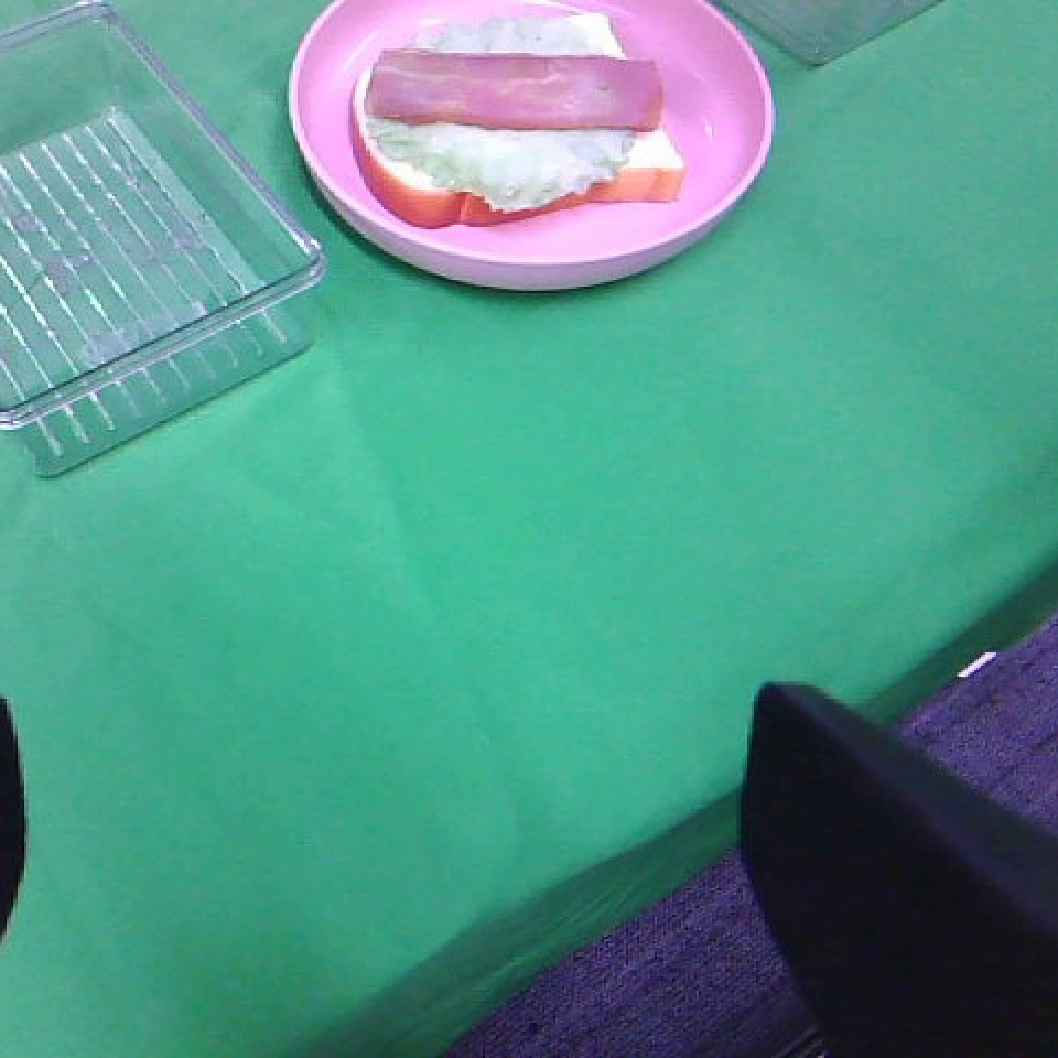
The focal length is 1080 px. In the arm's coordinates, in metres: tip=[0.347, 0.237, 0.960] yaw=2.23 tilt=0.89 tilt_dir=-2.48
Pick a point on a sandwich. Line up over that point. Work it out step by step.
Sandwich: pixel (503, 120)
Going straight down, the gripper lands at: (360, 985)
Offset right in the image ≈ 0.058 m
Offset up in the image ≈ 0.336 m
Image right, in the arm's axes = (cos(yaw), sin(yaw)) = (cos(2.23), sin(2.23)) = (-0.612, 0.790)
Image up, in the arm's axes = (-sin(yaw), cos(yaw)) = (-0.790, -0.612)
Move = offset right × image right + offset up × image up = 0.058 × (-0.612, 0.790) + 0.336 × (-0.790, -0.612) = (-0.301, -0.160) m
New position = tip + move = (0.347, 0.237) + (-0.301, -0.160) = (0.046, 0.077) m
Length of the move = √((-0.301)² + (-0.160)²) = 0.341 m
Lined up already (within 0.02 m)? 0.341 ≥ 0.02, so no
